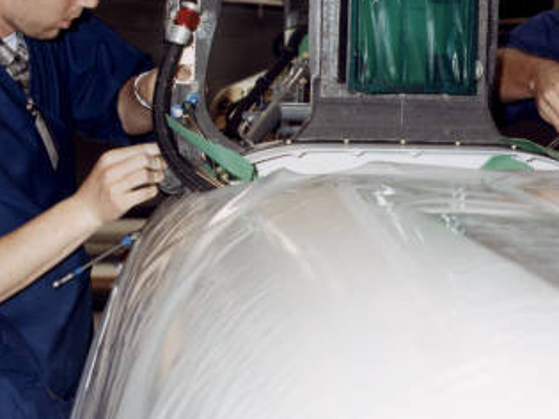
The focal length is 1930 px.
<question>Depth reading at the lanyard at pixel (16, 73) in metres? Format: JSON</question>
<answer>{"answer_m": 2.55}</answer>
<question>Depth reading at the green tape at pixel (217, 151) in metres? Format: JSON</question>
<answer>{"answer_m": 2.35}</answer>
<question>Depth reading at the surface at (485, 407) in metres? Format: JSON</question>
<answer>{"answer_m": 1.55}</answer>
<question>Depth reading at the surface at (428, 109) in metres? Format: JSON</question>
<answer>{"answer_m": 2.55}</answer>
<question>Depth reading at the surface at (118, 126) in metres? Format: JSON</question>
<answer>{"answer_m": 2.89}</answer>
